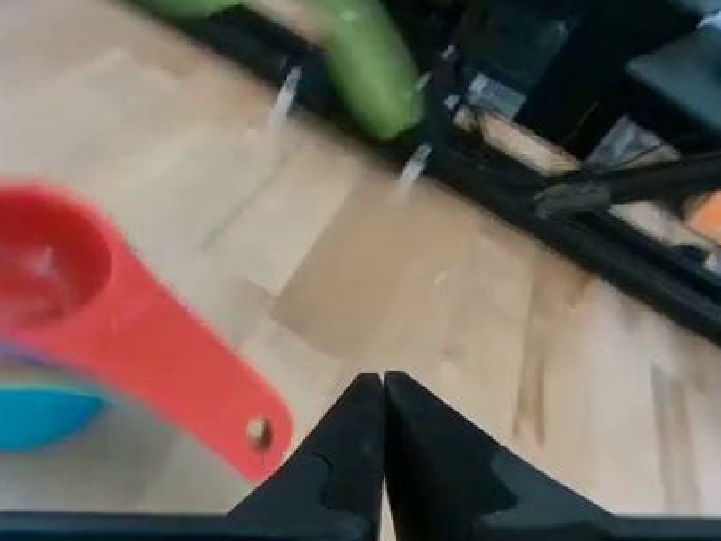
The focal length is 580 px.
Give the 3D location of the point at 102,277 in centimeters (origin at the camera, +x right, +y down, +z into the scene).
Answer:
(-8.3, 0.2, 18.1)

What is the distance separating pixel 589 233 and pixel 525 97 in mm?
406

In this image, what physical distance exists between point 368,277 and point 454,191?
13.7 centimetres

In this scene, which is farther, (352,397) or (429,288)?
(429,288)

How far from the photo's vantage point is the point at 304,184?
37.4 centimetres

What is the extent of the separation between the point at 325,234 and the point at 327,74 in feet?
0.496

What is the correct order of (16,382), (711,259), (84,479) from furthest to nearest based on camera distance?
(711,259) → (84,479) → (16,382)

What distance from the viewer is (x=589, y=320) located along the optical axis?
1.328 ft

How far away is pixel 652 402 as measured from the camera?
370 mm

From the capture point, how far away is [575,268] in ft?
1.455

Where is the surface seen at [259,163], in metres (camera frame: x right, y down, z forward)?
(-0.065, -0.068, 0.368)

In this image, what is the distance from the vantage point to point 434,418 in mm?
84

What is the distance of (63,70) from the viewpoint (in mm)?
348

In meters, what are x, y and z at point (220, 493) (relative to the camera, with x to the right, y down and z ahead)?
(-0.054, 0.086, 0.215)

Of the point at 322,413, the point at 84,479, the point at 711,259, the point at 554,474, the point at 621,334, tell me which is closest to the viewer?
the point at 84,479

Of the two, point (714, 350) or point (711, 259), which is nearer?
point (714, 350)

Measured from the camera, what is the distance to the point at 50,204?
0.614 ft

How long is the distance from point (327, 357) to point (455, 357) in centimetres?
8.0

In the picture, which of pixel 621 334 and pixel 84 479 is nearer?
pixel 84 479

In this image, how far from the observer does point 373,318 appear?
0.317m

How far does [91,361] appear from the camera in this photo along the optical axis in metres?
0.157

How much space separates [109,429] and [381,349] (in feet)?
0.462
